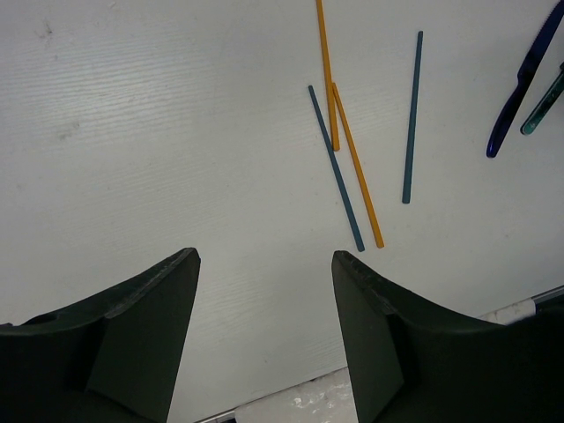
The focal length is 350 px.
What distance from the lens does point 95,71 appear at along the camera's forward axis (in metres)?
0.311

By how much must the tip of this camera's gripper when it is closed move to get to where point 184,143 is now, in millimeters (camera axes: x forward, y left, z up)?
(186, 86, 89)

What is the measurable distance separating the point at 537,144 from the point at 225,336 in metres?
0.438

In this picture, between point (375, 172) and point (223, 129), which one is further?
point (375, 172)

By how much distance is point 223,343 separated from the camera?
36.9 cm

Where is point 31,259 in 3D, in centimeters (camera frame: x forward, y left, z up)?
(32.0, 23.2, -4.0)

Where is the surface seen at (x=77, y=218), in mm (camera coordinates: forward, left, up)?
(324, 191, -2)

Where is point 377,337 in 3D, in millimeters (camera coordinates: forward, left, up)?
(87, -25, -30)

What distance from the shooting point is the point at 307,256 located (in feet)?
1.236

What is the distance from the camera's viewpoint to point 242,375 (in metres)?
0.379

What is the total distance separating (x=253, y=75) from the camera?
340mm

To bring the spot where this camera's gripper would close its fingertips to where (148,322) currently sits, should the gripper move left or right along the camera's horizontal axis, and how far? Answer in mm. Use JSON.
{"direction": "left", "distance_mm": 30}

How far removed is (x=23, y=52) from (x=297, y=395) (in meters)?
0.437

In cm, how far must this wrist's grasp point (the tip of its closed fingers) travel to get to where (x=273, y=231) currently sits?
21.6

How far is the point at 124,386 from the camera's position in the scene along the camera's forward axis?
80mm

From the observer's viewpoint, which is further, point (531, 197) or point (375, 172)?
point (531, 197)

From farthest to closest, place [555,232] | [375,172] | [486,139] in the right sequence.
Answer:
1. [555,232]
2. [486,139]
3. [375,172]

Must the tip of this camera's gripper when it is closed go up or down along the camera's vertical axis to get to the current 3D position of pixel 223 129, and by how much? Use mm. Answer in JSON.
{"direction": "up", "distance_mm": 103}

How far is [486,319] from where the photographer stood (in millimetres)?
438

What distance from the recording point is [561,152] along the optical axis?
16.90 inches

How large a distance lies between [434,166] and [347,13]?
191 mm

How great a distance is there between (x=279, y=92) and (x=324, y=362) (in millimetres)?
303

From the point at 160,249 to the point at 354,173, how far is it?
218 millimetres

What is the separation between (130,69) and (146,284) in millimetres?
286

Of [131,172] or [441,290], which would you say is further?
[441,290]

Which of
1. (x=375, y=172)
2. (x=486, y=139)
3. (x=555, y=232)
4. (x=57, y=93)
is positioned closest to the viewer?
(x=57, y=93)

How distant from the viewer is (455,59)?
384mm
